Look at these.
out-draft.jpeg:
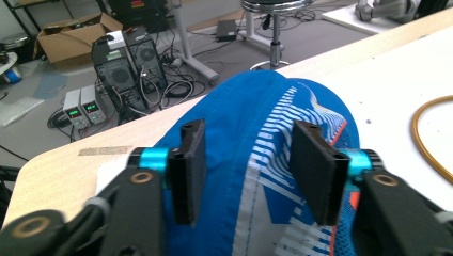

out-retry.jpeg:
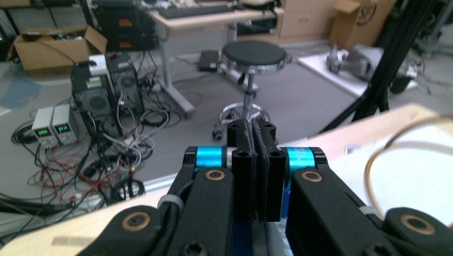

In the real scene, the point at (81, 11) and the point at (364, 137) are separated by 9 ft, point to point.
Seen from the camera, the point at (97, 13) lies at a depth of 7 ft.
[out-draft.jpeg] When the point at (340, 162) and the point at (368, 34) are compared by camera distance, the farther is the point at (368, 34).
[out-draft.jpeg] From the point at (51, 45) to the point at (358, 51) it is 7 ft.
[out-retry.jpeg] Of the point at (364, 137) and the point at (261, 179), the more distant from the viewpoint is the point at (364, 137).
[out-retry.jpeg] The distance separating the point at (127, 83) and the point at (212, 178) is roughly 5 ft.
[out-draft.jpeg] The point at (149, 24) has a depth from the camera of 8 ft.
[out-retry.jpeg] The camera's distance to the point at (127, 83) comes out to 5 ft.
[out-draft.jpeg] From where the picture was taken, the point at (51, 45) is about 6 ft away.
